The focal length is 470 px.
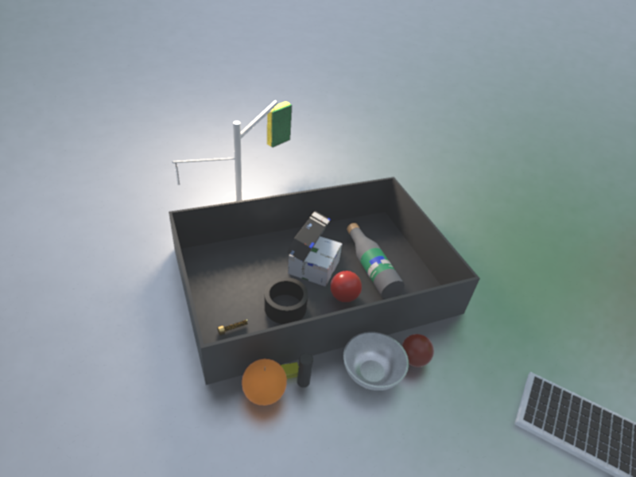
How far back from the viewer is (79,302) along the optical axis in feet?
3.380

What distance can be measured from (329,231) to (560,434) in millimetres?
695

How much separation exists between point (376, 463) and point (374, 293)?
396 millimetres

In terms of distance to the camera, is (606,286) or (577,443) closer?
(577,443)

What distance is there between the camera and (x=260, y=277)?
1130mm

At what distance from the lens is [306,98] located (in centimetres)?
188.1

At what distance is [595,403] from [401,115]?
1.235 metres

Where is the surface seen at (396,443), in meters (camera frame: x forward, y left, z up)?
(0.855, -0.142, -0.371)

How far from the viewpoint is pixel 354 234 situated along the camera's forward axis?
1.217m

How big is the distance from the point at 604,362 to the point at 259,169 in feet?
3.426

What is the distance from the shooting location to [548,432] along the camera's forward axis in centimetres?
88.0

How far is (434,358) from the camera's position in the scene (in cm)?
100.0

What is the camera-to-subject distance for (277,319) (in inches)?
40.23

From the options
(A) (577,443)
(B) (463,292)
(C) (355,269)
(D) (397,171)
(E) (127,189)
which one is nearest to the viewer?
(A) (577,443)

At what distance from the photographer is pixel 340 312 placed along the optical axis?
0.917 meters

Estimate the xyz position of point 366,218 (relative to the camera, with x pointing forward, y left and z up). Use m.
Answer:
(1.335, -0.138, 0.057)

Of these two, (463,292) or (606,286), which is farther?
(606,286)

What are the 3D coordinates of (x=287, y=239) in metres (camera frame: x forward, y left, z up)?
(1.238, 0.080, -0.003)

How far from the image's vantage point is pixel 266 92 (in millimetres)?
1893

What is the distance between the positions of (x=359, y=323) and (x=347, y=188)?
0.420 metres

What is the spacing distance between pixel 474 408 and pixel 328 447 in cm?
30.1

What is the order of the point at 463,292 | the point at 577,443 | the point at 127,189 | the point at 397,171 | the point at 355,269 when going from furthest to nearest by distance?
the point at 397,171 > the point at 127,189 > the point at 355,269 > the point at 463,292 > the point at 577,443

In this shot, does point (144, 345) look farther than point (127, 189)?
No
